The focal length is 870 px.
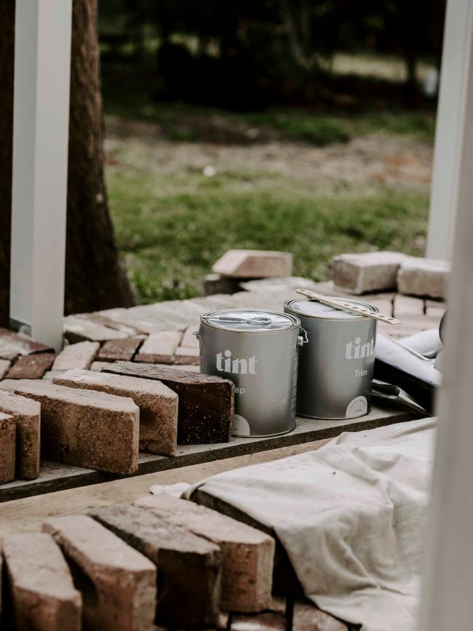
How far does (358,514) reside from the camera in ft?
7.91

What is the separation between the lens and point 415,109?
1468 cm

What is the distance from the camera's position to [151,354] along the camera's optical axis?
3994 millimetres

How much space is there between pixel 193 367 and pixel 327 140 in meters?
9.47

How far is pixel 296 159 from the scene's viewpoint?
1203 cm

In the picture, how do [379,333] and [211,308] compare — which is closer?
[379,333]

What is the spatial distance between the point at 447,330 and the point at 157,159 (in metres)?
10.4

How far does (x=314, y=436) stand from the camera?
330 cm

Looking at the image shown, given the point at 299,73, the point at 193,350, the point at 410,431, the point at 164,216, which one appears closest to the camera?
the point at 410,431

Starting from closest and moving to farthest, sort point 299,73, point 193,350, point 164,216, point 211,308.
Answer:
point 193,350, point 211,308, point 164,216, point 299,73

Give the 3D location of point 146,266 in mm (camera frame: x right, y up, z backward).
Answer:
(-829, 456, -8039)

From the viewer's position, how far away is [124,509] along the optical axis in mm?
2377

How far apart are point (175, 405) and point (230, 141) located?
9.78 m

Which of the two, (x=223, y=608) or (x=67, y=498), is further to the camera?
(x=67, y=498)

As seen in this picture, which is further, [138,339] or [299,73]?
[299,73]

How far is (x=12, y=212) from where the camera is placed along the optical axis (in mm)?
4184

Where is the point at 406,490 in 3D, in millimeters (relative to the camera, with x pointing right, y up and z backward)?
(504, -518, -2584)

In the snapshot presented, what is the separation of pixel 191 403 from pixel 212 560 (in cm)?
99

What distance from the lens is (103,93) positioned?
46.8 ft

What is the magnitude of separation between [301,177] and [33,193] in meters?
7.91

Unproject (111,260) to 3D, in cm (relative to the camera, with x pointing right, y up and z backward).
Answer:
(-80, 35, -558)

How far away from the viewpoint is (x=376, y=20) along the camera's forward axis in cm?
1514

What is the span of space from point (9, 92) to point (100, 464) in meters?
3.00
